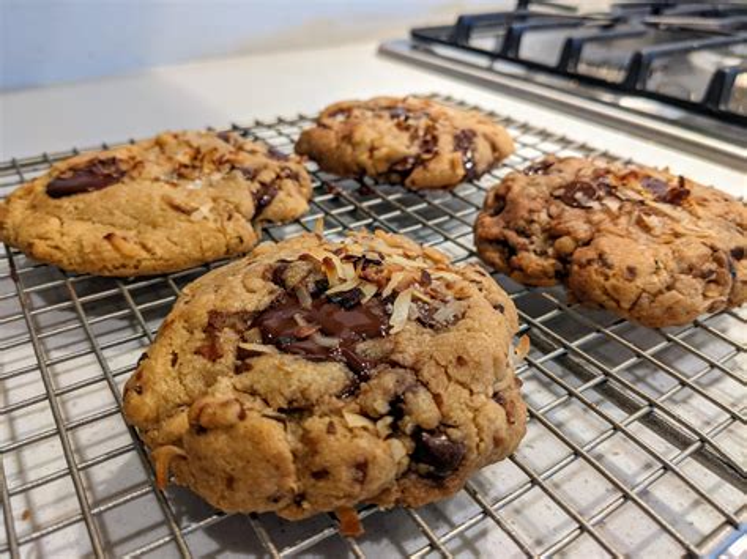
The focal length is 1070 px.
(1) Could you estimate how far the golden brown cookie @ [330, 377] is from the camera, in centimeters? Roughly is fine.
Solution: Roughly 25 centimeters.
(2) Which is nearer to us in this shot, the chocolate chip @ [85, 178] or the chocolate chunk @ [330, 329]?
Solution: The chocolate chunk, by the look of it.
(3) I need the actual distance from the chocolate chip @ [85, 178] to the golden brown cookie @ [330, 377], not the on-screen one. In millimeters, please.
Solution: Looks like 136 millimeters.
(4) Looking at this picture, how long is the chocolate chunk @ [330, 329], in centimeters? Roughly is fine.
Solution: Around 3 centimeters, longest side.
